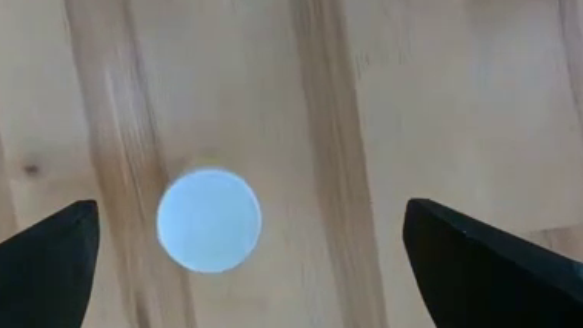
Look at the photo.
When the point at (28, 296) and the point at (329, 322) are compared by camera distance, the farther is the point at (329, 322).
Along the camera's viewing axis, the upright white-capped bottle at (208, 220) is 4.8 in out.
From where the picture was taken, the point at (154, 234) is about 7.1 in away.
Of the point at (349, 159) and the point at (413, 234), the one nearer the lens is the point at (413, 234).
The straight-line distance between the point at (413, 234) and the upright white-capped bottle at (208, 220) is 1.9 in.
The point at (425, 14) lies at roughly 7.5 in from the camera.
